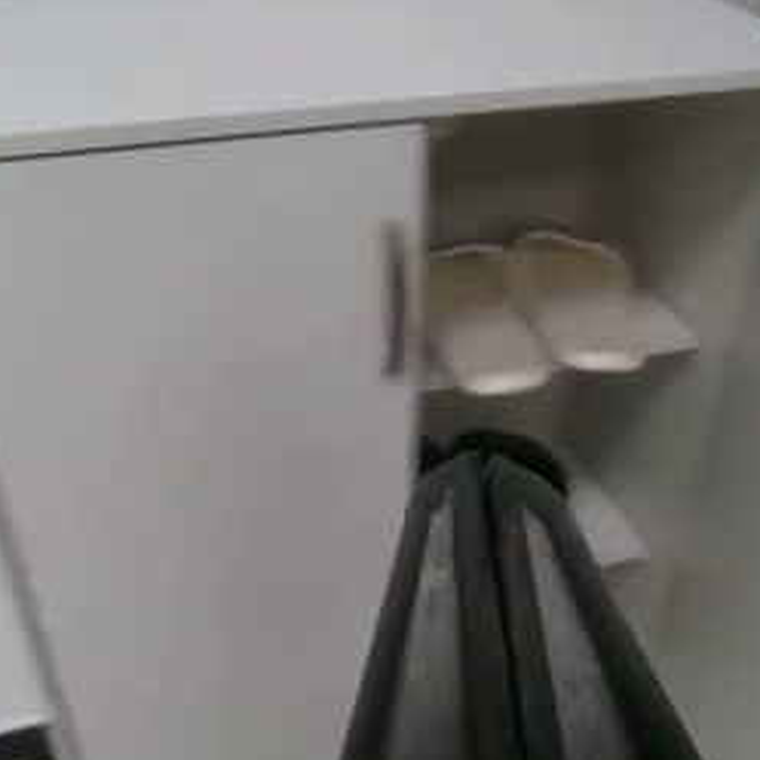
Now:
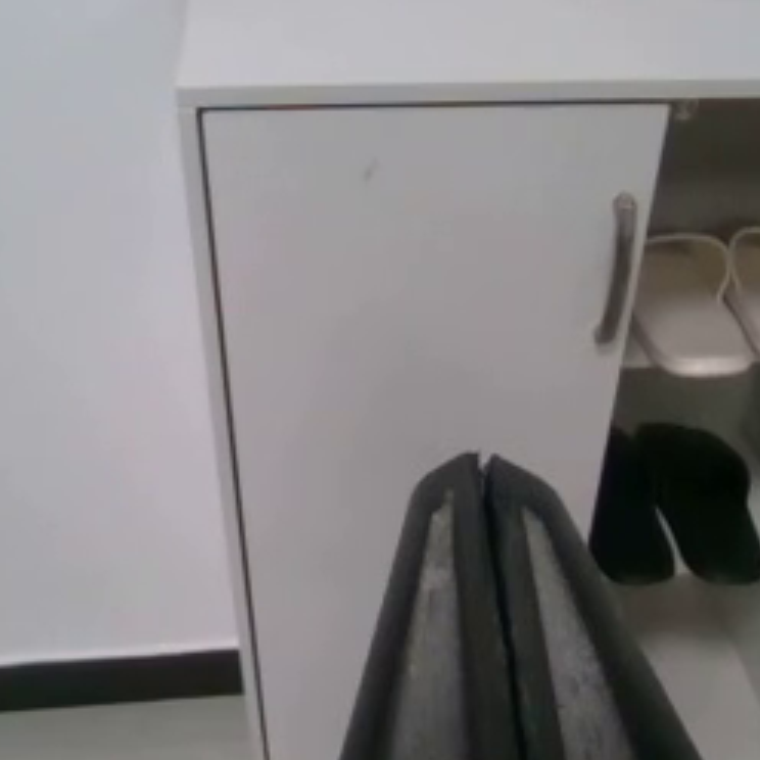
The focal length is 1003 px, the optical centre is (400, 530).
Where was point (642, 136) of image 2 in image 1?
[396, 159]
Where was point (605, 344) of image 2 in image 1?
[393, 375]
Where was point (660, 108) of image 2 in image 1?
[412, 128]
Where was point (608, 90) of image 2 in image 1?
[354, 112]
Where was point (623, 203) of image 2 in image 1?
[390, 229]
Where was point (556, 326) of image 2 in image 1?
[338, 361]
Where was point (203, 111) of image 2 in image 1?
out of view
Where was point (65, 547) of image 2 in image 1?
out of view
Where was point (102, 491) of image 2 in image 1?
out of view
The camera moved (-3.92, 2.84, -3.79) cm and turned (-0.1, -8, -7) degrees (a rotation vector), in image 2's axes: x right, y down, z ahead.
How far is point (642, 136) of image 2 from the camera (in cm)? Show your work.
Same point in image 1: (396, 159)
Lens distortion: small
Corrected for the turn = (396, 159) rotated by (0.1, 8, 7) degrees = (583, 163)
Shift in x = 583 − 642 = -59 px
Pixels from centre = 583 − 400 = 183 px
Depth = (focal length × move right − pixels from centre × move ahead) ÷ shift = (1003 × (-3.92) − 183 × (-3.79)) ÷ (-59) = (-3931.76 − (-693.57)) ÷ (-59) = -3238.19 ÷ (-59) = 54.9 cm
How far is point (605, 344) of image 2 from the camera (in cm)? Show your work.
Same point in image 1: (393, 375)
Lens distortion: small
Corrected for the turn = (393, 375) rotated by (0.1, 8, 7) degrees = (553, 381)
Shift in x = 553 − 605 = -52 px
Pixels from centre = 553 − 400 = 153 px
Depth = (focal length × move right − pixels from centre × move ahead) ÷ shift = (1003 × (-3.92) − 153 × (-3.79)) ÷ (-52) = (-3931.76 − (-579.87)) ÷ (-52) = -3351.89 ÷ (-52) = 64.5 cm
